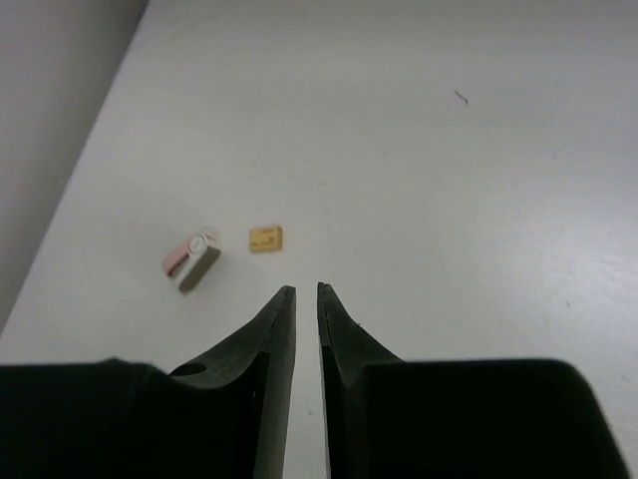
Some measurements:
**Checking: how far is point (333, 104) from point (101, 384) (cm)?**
About 42.0 centimeters.

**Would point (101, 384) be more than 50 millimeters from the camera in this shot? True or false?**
false

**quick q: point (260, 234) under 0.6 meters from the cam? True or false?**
true

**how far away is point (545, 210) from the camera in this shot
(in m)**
Around 0.314 meters.

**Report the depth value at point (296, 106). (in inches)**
Point (296, 106) sits about 17.2 inches away.

